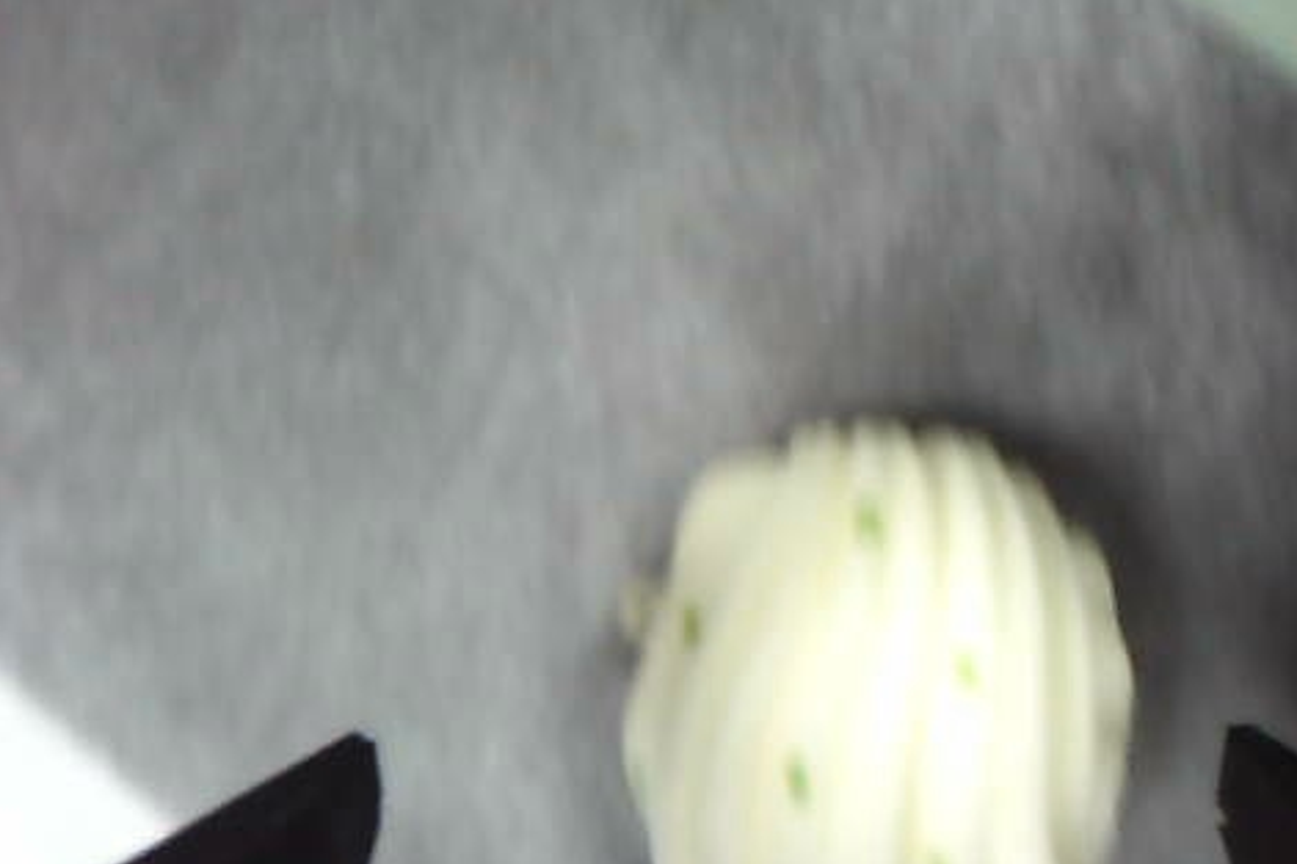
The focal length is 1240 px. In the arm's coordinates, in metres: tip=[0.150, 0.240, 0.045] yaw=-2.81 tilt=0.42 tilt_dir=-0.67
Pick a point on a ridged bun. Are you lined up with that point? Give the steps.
Ridged bun: at (878, 705)
Where the gripper would land: (804, 772)
Gap right in the picture ≈ 0.010 m
Gap up in the picture ≈ 0.009 m
Picture right, in the arm's axes = (cos(yaw), sin(yaw)) = (cos(-2.81), sin(-2.81)) = (-0.946, -0.326)
Picture up, in the arm's axes = (-sin(yaw), cos(yaw)) = (0.326, -0.946)
Move = gap right × picture right + gap up × picture up = 0.010 × (-0.946, -0.326) + 0.009 × (0.326, -0.946) = (-0.007, -0.012) m
Target = tip + move = (0.150, 0.240) + (-0.007, -0.012) = (0.143, 0.228) m
Length of the move = √((-0.007)² + (-0.012)²) = 0.014 m
Lined up (within 0.02 m)? 0.014 < 0.02, so yes
